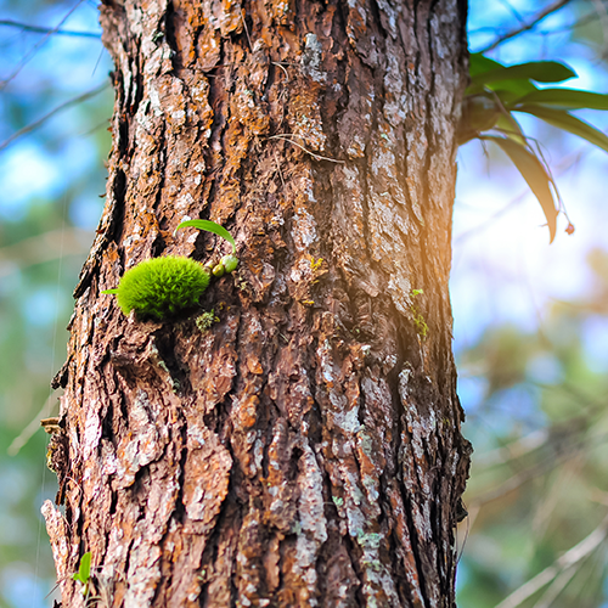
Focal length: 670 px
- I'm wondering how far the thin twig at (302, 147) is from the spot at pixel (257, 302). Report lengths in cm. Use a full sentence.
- The estimated distance from the thin twig at (302, 147) to the spot at pixel (257, 302) is 12.1 cm.
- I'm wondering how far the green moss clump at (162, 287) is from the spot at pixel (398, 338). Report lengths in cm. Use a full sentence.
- The estimated distance from the green moss clump at (162, 287) to the spot at pixel (398, 338) is 16.1 cm.
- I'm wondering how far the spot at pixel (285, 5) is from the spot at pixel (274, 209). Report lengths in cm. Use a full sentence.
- The estimated distance from the spot at pixel (285, 5) to the spot at pixel (274, 209) is 17.6 cm.
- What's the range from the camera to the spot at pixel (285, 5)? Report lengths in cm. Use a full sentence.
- Relative to the camera, the spot at pixel (285, 5) sits at a depth of 51.7 cm.
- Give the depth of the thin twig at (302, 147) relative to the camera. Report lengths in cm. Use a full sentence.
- The camera is separated from the thin twig at (302, 147) by 47.5 cm.
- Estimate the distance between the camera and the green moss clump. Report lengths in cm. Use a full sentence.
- In this image, the depth of the green moss clump is roughly 42.4 cm.
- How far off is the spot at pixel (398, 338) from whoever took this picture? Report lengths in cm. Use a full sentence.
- Measured from the camera, the spot at pixel (398, 338) is 45.6 cm away.
